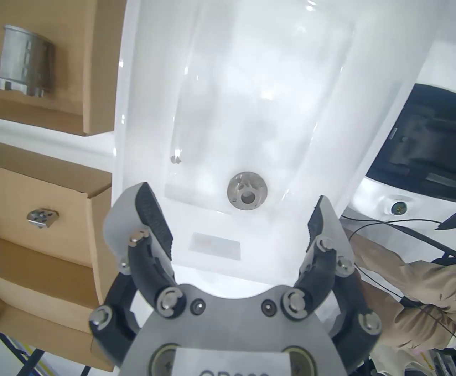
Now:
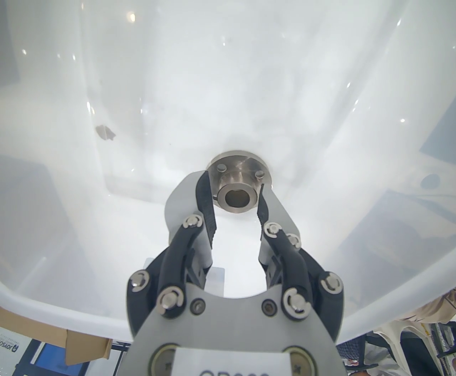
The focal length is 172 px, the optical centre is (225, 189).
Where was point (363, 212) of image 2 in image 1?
hidden
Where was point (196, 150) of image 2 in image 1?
[225, 171]
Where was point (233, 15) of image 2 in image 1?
[248, 110]
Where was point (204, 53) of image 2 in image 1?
[234, 125]
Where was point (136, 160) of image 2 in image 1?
[188, 176]
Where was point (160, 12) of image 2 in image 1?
[216, 107]
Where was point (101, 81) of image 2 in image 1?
[181, 133]
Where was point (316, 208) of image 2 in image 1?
[296, 211]
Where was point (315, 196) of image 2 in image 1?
[294, 202]
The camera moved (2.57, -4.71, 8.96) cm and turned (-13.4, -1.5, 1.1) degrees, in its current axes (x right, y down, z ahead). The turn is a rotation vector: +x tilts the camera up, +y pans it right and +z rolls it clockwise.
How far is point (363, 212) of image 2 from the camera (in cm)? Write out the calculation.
Match in image 1: hidden, so can't triangulate
Depth ≈ 16.5 cm
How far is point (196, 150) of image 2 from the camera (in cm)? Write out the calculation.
Match in image 1: (225, 171)
Lens distortion: small
Without the rotation = (225, 171) rotated by (13.4, 1.5, -1.1) degrees = (229, 128)
Shift in x = 229 − 196 = 33 px
Pixels from centre = 229 − 225 = 4 px
Depth = (focal length × move right − pixels from centre × move ahead) ÷ shift = (172 × 2.57 − 4 × 8.96) ÷ 33 = (442.04 − 35.84) ÷ 33 = 406.2 ÷ 33 = 12.3 cm
